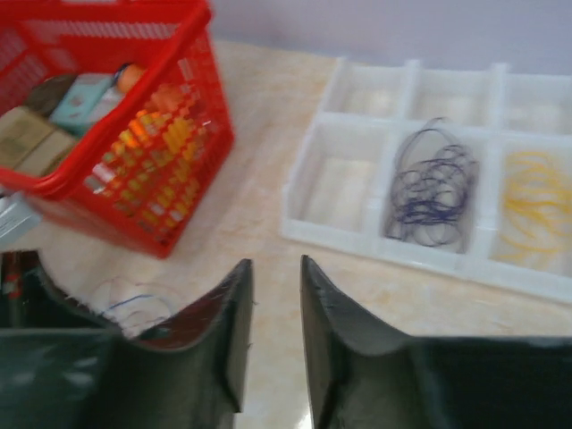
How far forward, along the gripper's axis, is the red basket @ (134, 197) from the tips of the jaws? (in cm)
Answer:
20.9 cm.
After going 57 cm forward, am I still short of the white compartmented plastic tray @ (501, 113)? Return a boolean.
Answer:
False
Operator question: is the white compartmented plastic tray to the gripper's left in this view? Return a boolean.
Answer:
False
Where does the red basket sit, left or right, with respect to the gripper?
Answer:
Left.
